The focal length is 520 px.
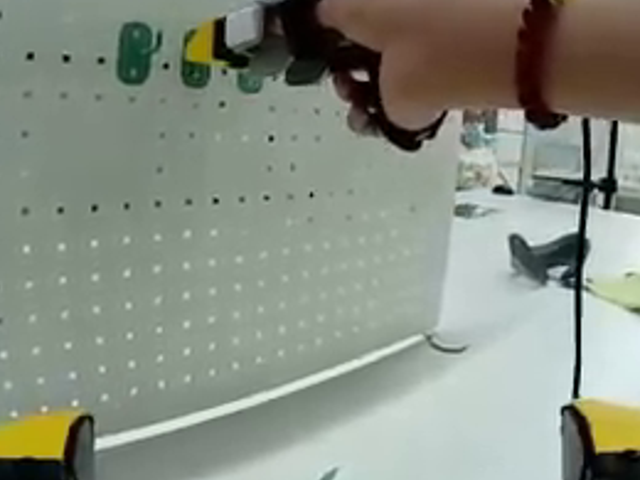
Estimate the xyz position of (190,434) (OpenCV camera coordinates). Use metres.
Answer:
(-0.113, 0.174, 0.430)

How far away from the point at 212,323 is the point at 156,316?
0.056 meters

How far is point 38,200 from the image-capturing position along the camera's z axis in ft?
1.034

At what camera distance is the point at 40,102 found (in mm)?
300

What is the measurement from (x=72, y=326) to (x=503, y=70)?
1.091 feet

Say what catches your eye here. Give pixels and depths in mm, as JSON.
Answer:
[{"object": "hooks", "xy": [139, 50], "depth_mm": 336}, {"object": "pegboard", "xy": [11, 235], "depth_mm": 307}, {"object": "white worktop", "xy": [503, 382], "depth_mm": 554}]

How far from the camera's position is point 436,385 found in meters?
0.551

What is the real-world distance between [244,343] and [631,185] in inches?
130.71

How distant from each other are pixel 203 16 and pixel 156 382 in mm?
299

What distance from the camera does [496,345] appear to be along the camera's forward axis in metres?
0.654

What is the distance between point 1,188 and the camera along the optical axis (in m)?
0.295

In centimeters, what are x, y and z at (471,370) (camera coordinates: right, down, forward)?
(17.7, 15.8, 58.7)

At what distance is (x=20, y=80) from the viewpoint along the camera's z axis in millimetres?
286

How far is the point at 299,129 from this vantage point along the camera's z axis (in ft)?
1.483

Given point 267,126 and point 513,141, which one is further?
point 513,141

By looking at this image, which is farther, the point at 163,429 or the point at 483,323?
the point at 483,323

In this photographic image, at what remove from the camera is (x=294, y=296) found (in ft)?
1.629

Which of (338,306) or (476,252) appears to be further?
(476,252)
